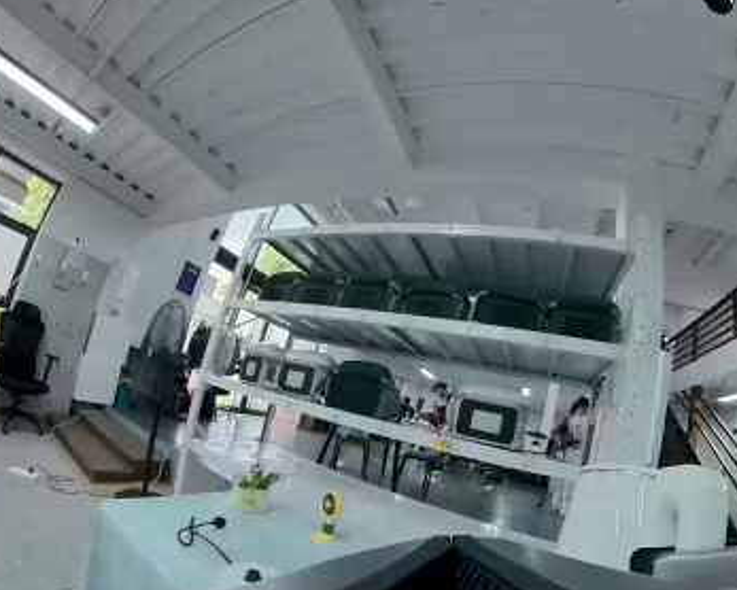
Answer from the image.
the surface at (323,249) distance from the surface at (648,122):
2.02 m.
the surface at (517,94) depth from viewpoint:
1.68 m.
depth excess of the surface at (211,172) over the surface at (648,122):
1.77 m.
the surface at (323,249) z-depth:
1.94 m.
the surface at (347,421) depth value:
1.19 m.
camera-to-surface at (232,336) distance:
5.04 m.
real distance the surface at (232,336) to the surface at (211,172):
2.69 m.
